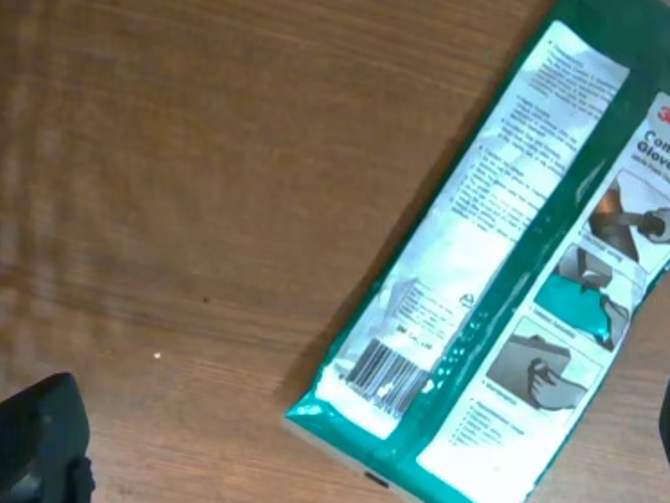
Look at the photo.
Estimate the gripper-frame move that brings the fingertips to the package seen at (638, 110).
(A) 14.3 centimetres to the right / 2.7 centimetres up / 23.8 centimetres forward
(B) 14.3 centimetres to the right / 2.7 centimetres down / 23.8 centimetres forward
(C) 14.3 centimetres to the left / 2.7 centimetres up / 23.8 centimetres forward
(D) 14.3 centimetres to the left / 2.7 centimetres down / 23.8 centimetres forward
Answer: (B) 14.3 centimetres to the right / 2.7 centimetres down / 23.8 centimetres forward
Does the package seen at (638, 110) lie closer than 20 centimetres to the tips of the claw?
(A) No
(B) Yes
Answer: (A) No
